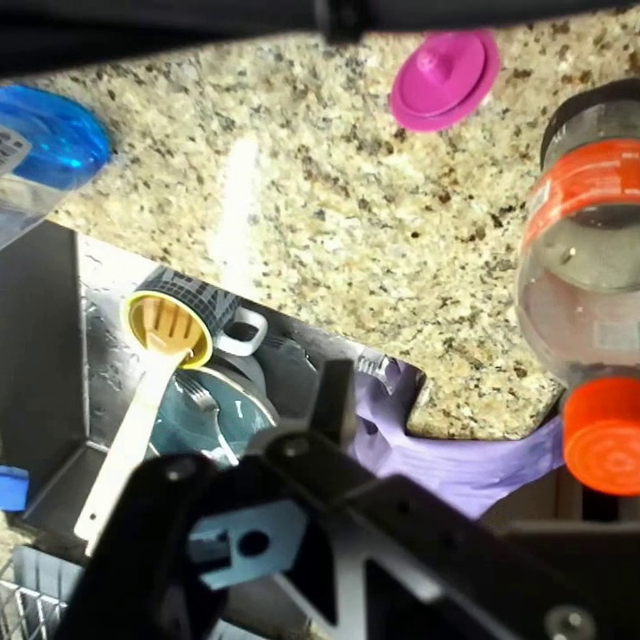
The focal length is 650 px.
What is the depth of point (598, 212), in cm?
22.1
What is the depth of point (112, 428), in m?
0.915
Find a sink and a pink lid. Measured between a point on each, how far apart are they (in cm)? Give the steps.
Sink: at (81, 330), depth ≈ 80.6 cm
Pink lid: at (436, 80), depth ≈ 27.4 cm
Gap in the image plane ≈ 43.5 cm
Depth gap = 80.6 - 27.4 = 53.2 cm
Distance = √(gap in the image plane² + depth gap²) = √(43.5² + 53.2²) = 68.7 cm
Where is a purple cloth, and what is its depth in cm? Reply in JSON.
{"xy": [461, 463], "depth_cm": 53.1}
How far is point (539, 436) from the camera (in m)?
0.517
